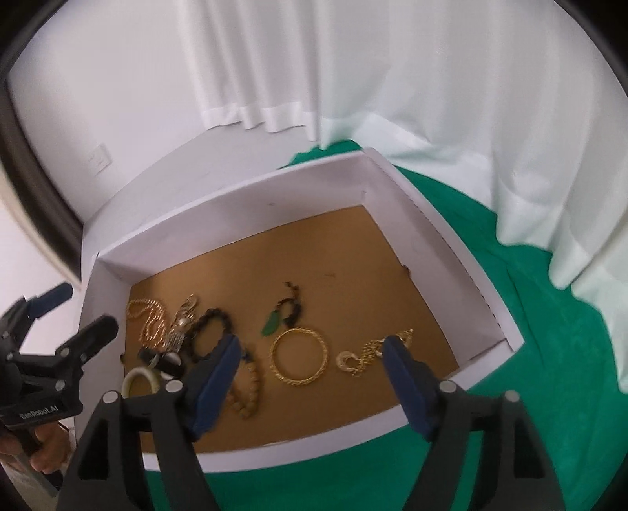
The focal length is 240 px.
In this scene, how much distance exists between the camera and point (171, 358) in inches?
9.75

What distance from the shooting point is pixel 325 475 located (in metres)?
0.172

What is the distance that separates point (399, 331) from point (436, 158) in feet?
1.084

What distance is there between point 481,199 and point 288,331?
0.402 metres

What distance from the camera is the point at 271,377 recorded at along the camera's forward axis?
23.7 centimetres

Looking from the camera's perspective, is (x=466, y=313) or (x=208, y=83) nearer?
(x=466, y=313)

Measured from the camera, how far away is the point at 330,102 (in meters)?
0.414

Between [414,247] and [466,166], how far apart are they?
238 mm

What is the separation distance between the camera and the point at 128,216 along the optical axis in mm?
522

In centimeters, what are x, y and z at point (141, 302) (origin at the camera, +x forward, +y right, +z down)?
(31.8, -27.8, 5.4)

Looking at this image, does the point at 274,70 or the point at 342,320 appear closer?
the point at 342,320

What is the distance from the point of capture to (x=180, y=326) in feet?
0.933

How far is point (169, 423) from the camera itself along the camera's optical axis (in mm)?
52

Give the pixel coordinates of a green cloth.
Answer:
(533, 304)

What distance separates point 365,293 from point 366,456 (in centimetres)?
18.5

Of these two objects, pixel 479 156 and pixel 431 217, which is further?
pixel 479 156

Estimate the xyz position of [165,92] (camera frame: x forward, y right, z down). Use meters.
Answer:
(0.561, -0.518, -0.629)

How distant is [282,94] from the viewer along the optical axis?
53.8cm

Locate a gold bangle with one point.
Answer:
[300,360]
